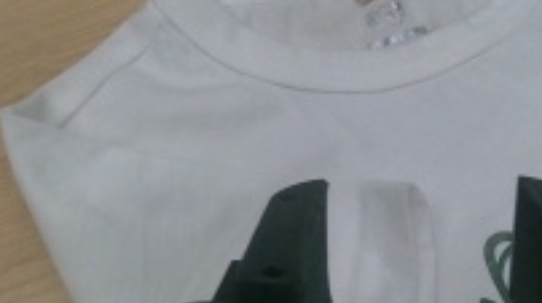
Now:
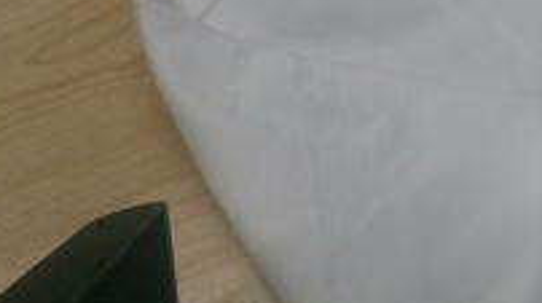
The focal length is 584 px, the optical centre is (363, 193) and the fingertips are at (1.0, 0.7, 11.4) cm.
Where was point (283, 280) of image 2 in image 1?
out of view
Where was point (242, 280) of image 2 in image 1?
out of view
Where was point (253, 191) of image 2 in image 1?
[94, 271]
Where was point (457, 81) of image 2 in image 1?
[283, 173]
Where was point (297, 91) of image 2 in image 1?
[138, 185]
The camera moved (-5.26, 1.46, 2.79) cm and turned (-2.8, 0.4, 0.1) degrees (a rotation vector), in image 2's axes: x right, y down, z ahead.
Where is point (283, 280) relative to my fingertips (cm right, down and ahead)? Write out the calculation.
Same point in image 1: out of view, so can't triangulate
Estimated depth: about 13.5 cm
Right of the camera = (x - centre x) * depth / focal length = (283 - 363) * 13.5 / 584 = -1.8 cm
Down from the camera = (y - centre y) * depth / focal length = (280 - 193) * 13.5 / 584 = 2.0 cm
From the fingertips = (right, down, depth) - fingertips = (-1.8, 2.0, 13.5) - (1.0, 0.7, 11.4) = (-2.8, 1.3, 2.1) cm
Is that point where the fingertips would close? no
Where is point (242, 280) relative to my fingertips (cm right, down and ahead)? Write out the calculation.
Same point in image 1: out of view, so can't triangulate
Estimated depth: about 13.5 cm
Right of the camera = (x - centre x) * depth / focal length = (242 - 363) * 13.5 / 584 = -2.8 cm
Down from the camera = (y - centre y) * depth / focal length = (280 - 193) * 13.5 / 584 = 2.0 cm
From the fingertips = (right, down, depth) - fingertips = (-2.8, 2.0, 13.5) - (1.0, 0.7, 11.4) = (-3.8, 1.3, 2.1) cm
Is that point where the fingertips would close? no
